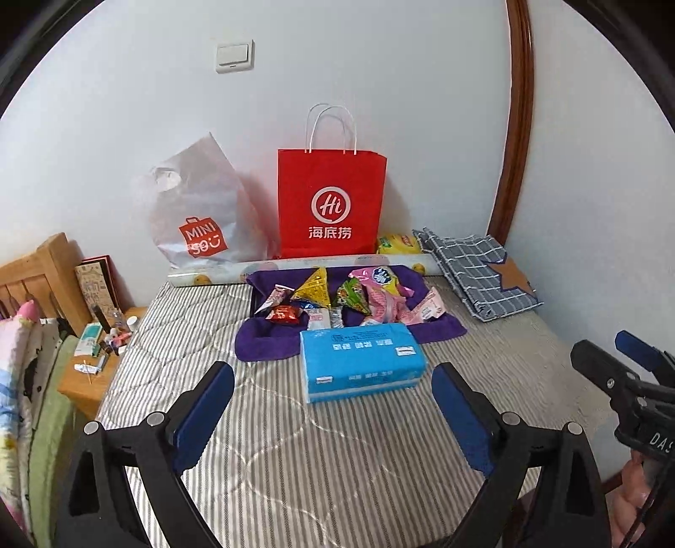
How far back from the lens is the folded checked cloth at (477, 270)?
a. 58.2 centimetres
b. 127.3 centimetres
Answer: a
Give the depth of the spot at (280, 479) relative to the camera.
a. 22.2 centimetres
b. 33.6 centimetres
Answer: a
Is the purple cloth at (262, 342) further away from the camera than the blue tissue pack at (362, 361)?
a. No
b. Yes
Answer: b
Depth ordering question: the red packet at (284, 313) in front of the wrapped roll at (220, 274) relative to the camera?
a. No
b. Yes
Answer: b
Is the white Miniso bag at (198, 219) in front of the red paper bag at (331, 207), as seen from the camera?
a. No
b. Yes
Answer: b
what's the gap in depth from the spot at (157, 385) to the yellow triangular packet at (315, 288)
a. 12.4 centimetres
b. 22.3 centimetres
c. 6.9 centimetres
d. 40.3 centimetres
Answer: a
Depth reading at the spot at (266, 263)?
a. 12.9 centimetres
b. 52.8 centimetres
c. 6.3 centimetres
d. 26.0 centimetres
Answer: b
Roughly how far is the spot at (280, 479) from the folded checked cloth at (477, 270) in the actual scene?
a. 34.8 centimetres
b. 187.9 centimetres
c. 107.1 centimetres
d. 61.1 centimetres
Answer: d
